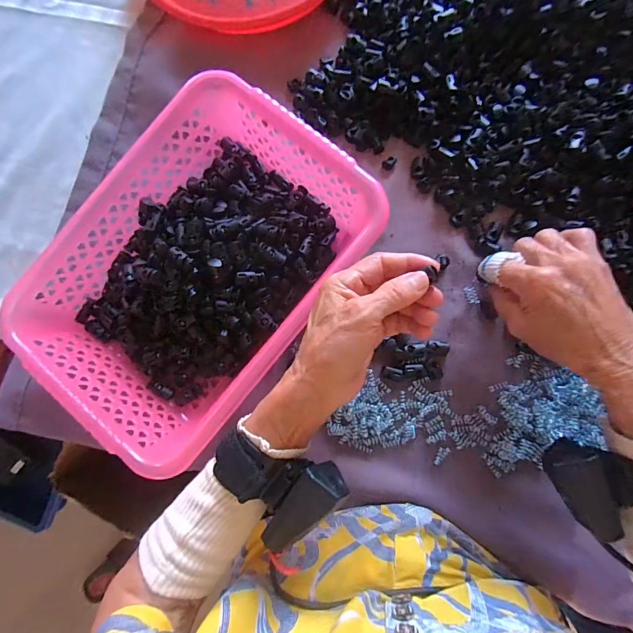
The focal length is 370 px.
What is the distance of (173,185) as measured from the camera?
366 mm

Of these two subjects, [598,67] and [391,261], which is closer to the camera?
[391,261]

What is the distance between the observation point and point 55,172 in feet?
1.35

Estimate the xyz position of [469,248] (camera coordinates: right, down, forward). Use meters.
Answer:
(0.151, -0.067, 0.365)

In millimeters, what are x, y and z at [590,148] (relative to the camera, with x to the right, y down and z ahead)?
(246, -151, 332)

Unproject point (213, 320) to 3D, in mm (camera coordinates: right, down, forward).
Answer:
(-98, 4, 348)

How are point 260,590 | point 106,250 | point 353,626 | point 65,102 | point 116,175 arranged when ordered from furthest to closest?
1. point 65,102
2. point 106,250
3. point 116,175
4. point 260,590
5. point 353,626

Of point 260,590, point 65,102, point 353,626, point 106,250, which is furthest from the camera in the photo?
point 65,102

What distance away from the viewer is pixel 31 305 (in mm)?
334

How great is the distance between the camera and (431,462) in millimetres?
354

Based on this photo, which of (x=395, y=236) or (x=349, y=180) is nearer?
(x=349, y=180)

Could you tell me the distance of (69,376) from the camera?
321 mm

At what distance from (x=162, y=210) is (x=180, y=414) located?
0.20 metres

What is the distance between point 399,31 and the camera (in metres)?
0.36

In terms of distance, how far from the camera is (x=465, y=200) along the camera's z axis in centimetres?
36.2

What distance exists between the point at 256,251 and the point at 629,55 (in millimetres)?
384

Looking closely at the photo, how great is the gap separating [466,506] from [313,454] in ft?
0.50

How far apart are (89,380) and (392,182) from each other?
1.146ft

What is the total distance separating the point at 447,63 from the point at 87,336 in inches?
17.58

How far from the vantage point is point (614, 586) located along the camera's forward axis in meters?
0.32

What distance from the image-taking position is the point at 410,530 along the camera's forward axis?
0.32 m

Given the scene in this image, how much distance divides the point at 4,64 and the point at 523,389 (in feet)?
2.22

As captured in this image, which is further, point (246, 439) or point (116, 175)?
point (116, 175)
